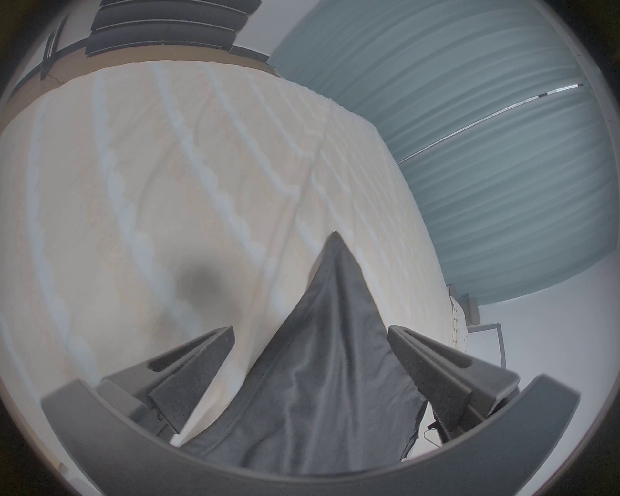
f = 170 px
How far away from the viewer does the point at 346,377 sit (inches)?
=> About 6 in
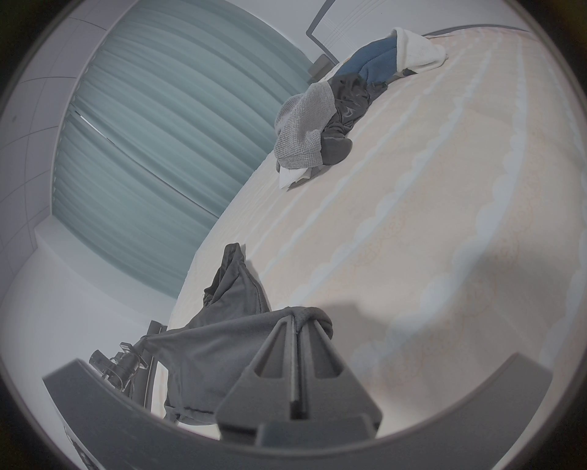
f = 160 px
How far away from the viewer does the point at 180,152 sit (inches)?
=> About 45 in
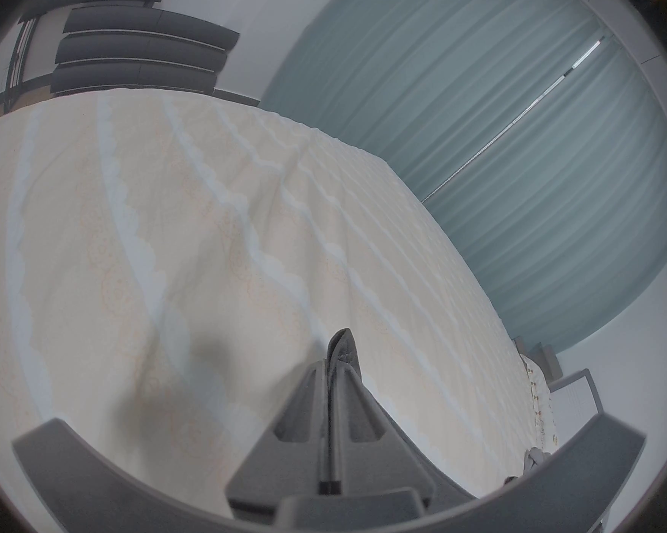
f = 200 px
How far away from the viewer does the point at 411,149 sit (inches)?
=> About 43 in
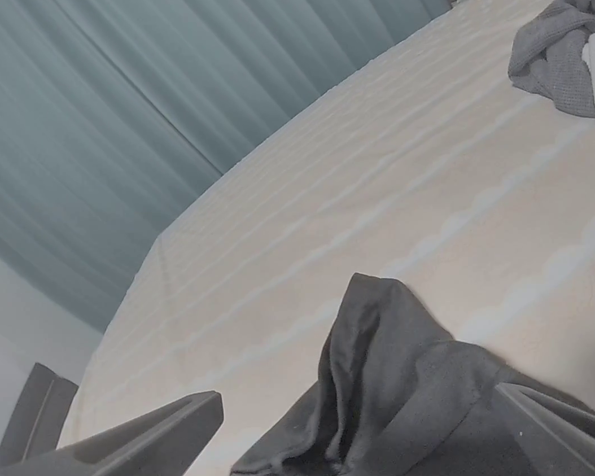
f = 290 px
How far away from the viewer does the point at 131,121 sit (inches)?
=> About 50 in
